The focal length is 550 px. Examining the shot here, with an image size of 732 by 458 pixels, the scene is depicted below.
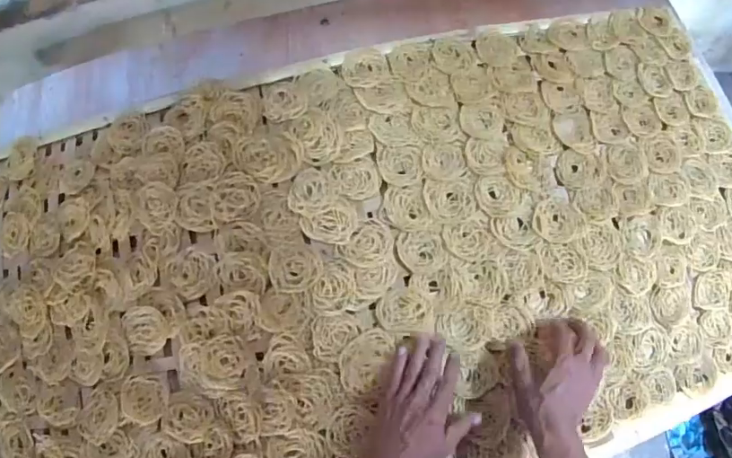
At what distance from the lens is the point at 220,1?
0.935 m

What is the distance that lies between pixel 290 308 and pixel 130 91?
42.9 cm

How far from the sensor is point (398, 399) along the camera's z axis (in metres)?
0.562

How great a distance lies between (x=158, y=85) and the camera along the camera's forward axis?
0.787 m

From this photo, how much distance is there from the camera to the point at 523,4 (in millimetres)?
822

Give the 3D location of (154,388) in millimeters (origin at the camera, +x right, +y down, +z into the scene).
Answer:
(-263, 197, 624)

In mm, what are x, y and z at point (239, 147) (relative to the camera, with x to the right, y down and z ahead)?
(-168, -106, 713)

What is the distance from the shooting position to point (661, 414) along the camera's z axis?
0.585m

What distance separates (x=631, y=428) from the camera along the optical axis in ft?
1.922

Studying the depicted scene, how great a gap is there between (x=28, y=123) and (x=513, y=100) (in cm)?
73.7

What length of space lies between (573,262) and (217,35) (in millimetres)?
619

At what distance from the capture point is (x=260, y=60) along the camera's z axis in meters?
0.779

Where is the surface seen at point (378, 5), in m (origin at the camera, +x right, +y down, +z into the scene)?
(0.015, -0.350, 0.815)

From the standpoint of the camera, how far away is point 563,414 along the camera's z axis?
0.512m

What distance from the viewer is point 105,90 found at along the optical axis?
2.541 feet

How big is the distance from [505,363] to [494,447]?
10.1cm
